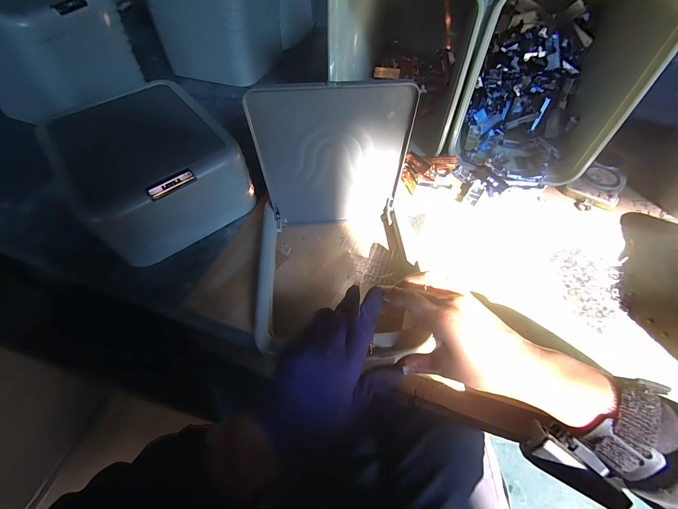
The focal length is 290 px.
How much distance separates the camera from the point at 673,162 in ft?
1.478

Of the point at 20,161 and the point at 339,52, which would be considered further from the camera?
the point at 20,161

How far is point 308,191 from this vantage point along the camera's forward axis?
1.341ft

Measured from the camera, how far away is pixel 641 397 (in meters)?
0.212

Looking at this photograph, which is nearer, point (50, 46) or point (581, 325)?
point (581, 325)

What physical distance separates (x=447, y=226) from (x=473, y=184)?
9.6 cm

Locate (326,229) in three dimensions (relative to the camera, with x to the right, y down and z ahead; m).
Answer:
(-0.020, -0.039, 0.456)

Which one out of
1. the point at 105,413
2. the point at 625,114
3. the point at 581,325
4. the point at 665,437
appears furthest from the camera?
the point at 105,413

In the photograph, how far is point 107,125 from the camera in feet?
1.403

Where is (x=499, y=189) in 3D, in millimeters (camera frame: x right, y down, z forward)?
(267, -108, 483)

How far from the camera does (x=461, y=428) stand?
385 mm

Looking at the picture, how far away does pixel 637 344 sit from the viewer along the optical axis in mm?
336

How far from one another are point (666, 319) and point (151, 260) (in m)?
0.675

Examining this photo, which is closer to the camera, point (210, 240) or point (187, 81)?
point (210, 240)

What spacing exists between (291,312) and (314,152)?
0.660ft

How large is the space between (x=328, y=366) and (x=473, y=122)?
1.798 ft

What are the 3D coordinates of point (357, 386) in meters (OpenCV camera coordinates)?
(0.017, 0.127, 0.278)

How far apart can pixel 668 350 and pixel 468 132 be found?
1.400 feet

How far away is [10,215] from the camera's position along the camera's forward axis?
475mm

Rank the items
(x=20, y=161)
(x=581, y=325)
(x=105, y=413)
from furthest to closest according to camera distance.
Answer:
(x=20, y=161)
(x=105, y=413)
(x=581, y=325)

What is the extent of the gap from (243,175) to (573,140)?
0.561m

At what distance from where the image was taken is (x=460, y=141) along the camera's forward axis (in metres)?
0.547

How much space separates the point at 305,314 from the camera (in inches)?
14.62
